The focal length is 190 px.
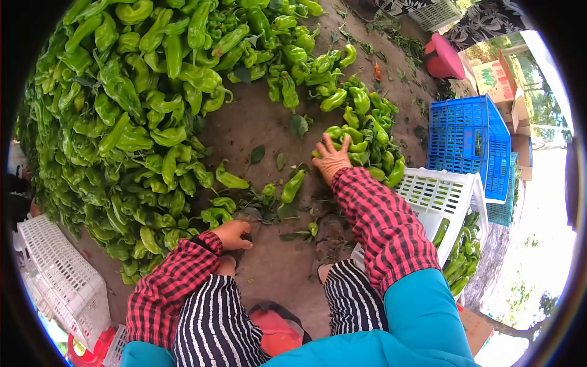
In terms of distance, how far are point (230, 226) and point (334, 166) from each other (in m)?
0.283

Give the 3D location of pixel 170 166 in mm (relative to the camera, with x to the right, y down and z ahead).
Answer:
(-280, -41, 359)

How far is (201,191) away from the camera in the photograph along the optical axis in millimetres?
499

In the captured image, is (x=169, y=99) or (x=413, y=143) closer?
(x=169, y=99)

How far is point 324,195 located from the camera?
577 millimetres

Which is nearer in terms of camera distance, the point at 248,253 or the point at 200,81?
the point at 200,81

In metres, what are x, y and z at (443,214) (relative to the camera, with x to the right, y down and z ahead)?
(0.394, 0.078, 0.373)

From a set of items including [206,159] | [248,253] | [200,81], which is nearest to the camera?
[200,81]

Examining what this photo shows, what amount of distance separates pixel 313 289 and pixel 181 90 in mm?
757

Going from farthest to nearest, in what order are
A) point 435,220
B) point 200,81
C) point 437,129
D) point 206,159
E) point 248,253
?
point 437,129 > point 248,253 > point 206,159 > point 435,220 > point 200,81

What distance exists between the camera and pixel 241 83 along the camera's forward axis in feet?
1.477

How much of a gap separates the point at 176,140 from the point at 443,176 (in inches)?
28.25

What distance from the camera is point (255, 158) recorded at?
52.7 centimetres

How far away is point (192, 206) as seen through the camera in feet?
1.608

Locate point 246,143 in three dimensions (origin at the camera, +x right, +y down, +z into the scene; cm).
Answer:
(-13.3, -11.6, 51.3)

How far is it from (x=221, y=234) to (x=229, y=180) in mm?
171

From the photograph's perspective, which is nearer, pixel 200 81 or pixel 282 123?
pixel 200 81

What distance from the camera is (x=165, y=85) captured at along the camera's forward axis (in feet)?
1.126

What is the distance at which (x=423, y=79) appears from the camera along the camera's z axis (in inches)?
24.61

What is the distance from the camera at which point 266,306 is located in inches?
22.76

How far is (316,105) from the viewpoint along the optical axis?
55.5 centimetres

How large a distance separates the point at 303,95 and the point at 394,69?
1.437 ft

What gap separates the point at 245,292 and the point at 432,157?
929mm
